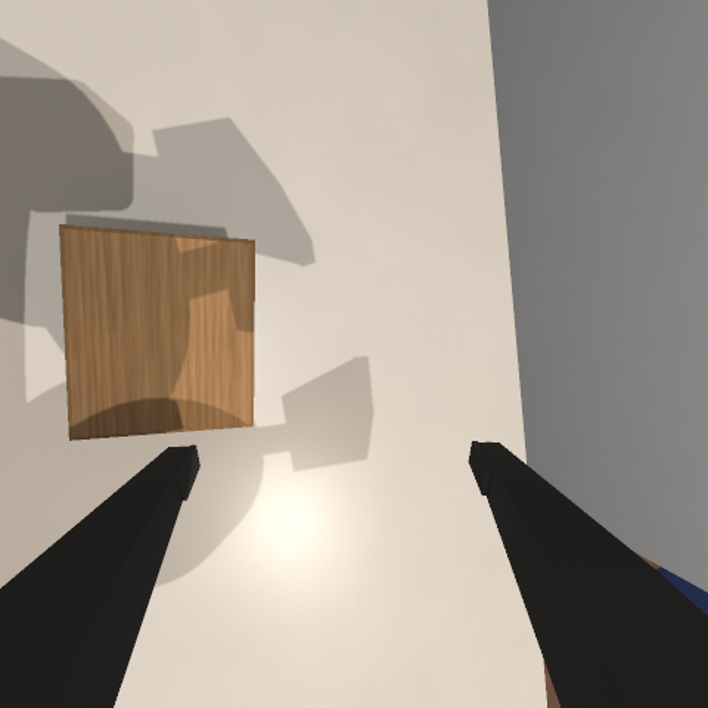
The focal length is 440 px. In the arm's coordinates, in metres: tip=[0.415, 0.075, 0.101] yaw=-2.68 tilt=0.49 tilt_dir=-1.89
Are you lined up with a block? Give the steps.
Block: at (157, 331)
Spot straight below the gripper: (273, 393)
Gap right in the picture ≈ -0.046 m
Gap up in the picture ≈ 0.036 m
Picture right, in the arm's axes = (cos(yaw), sin(yaw)) = (cos(-2.68), sin(-2.68)) = (-0.895, -0.445)
Picture up, in the arm's axes = (-sin(yaw), cos(yaw)) = (0.445, -0.895)
Move = gap right × picture right + gap up × picture up = -0.046 × (-0.895, -0.445) + 0.036 × (0.445, -0.895) = (0.057, -0.012) m
Goal = tip + move = (0.415, 0.075) + (0.057, -0.012) = (0.472, 0.063) m
Distance to move = √(0.057² + (-0.012)²) = 0.058 m
Lined up (within 0.02 m)? 0.058 ≥ 0.02, so no
